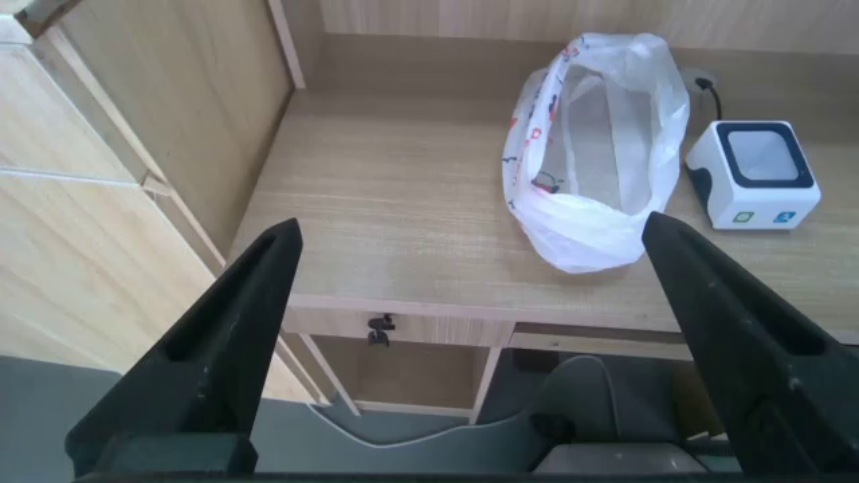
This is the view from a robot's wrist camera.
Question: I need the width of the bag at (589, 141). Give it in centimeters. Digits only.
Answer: 19.4

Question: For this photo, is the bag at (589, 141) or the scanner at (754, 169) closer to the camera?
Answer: scanner

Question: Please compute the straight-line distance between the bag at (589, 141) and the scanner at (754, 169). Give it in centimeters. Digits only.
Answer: 18.3

